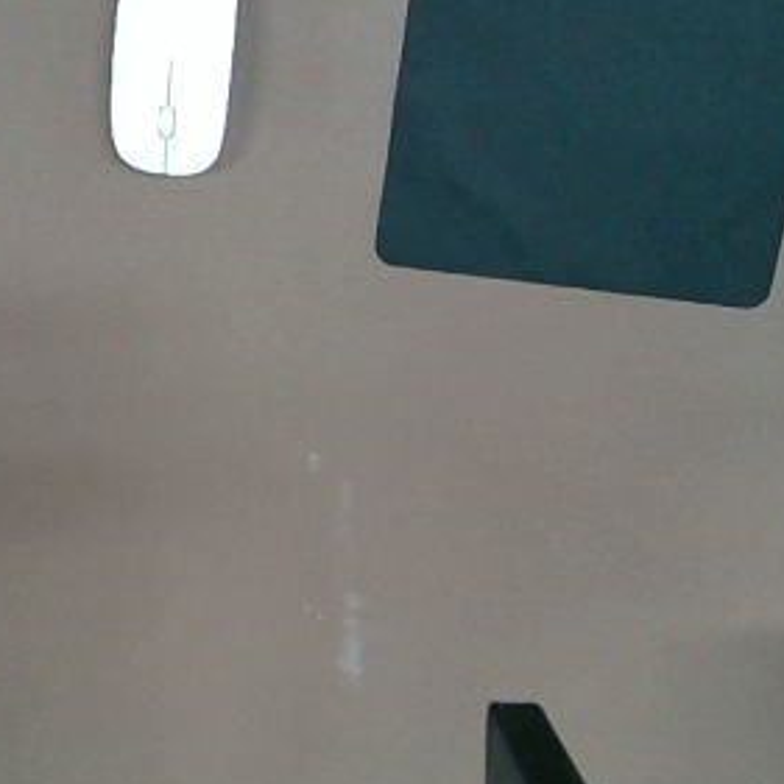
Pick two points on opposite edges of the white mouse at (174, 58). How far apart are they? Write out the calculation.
Real size ≈ 5.7 cm
Edge pixels: (112, 54), (229, 62)
Size in pixels = √((229 - 112)² + (62 - 54)²) = 117 px
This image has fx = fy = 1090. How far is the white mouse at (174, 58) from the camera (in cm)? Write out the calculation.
Distance = focal length × real size / size in pixels = 1090 × 5.7 / 117 = 53.1 cm
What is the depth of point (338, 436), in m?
0.583
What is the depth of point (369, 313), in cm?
56.9
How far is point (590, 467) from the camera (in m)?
0.584
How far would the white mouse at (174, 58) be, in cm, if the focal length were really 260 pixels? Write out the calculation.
Distance = focal length × real size / size in pixels = 260 × 5.7 / 117 = 12.7 cm
